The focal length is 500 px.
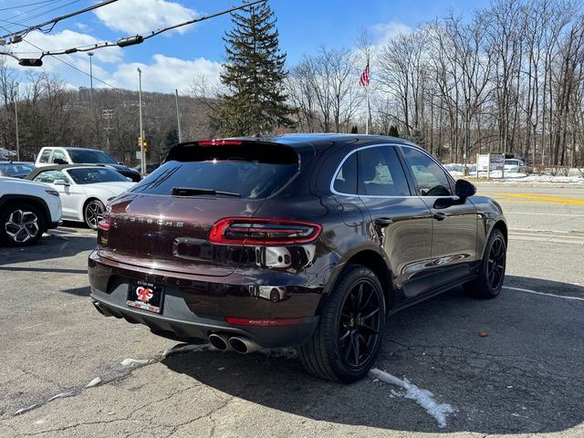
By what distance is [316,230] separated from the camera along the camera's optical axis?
123 inches

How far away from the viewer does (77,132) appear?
75.9 metres

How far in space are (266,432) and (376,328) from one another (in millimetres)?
1219

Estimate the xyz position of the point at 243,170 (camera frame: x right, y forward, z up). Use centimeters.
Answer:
(-34, 347, 34)

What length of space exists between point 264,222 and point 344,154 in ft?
3.41

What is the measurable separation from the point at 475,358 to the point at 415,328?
2.60ft

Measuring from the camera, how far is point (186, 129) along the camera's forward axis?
76500mm

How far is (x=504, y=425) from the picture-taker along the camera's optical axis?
115 inches

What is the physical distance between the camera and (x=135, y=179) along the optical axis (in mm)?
17125

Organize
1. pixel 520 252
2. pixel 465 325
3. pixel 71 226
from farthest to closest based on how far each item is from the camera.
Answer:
pixel 71 226 > pixel 520 252 > pixel 465 325

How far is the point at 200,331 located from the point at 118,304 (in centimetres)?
75

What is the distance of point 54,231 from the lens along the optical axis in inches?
432

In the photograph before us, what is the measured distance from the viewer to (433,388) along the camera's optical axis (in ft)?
11.2

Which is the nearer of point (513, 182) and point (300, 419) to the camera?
point (300, 419)

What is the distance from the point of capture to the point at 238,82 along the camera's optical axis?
5656cm

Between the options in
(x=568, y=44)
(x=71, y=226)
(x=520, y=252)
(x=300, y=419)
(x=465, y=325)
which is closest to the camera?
(x=300, y=419)

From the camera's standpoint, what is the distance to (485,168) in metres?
35.7

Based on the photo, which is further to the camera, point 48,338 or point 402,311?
point 402,311

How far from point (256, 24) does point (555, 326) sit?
2287 inches

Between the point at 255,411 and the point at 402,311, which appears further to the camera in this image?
the point at 402,311

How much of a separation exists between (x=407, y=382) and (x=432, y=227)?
150 cm

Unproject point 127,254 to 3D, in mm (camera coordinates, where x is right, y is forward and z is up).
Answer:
(-1139, 3480, -243)

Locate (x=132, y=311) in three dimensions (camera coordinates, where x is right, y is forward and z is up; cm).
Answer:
(-105, 333, -61)
